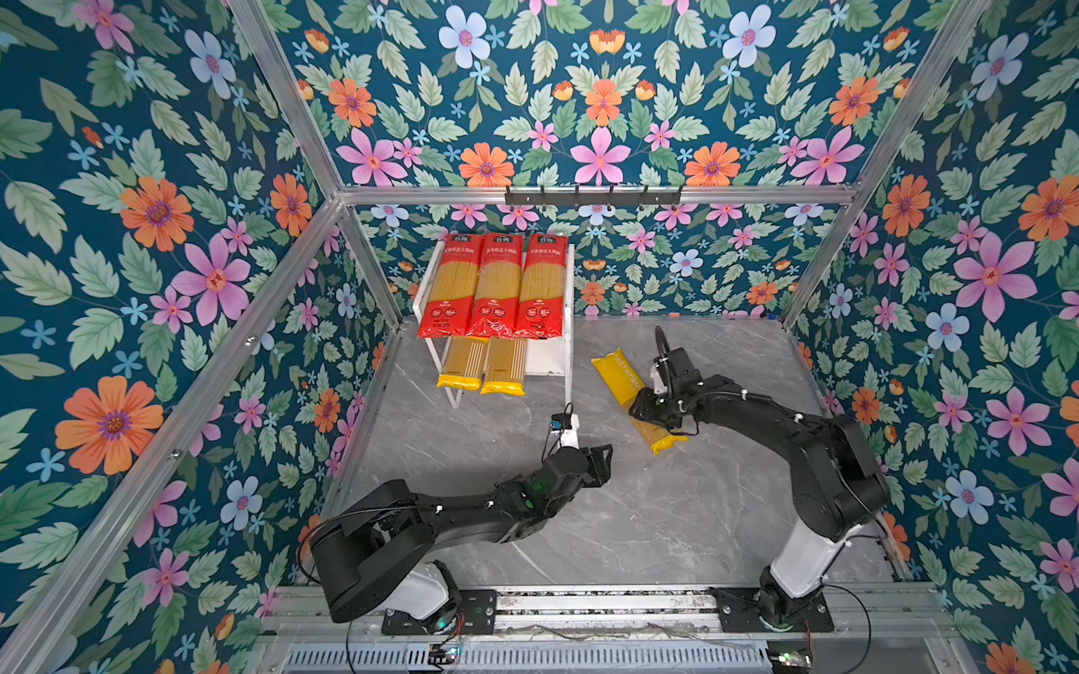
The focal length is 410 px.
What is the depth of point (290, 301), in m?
0.841
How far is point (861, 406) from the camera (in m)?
0.979
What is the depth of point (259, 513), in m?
0.756
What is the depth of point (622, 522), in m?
0.867
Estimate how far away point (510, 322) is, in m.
0.739
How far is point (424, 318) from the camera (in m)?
0.755
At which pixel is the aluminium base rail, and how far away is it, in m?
(302, 630), 0.746 m
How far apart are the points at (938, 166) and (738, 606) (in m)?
0.890
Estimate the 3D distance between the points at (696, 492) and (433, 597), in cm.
56.5
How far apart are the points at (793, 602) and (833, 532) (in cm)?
23.3
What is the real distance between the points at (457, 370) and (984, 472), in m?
0.970
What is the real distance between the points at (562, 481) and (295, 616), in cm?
59.4
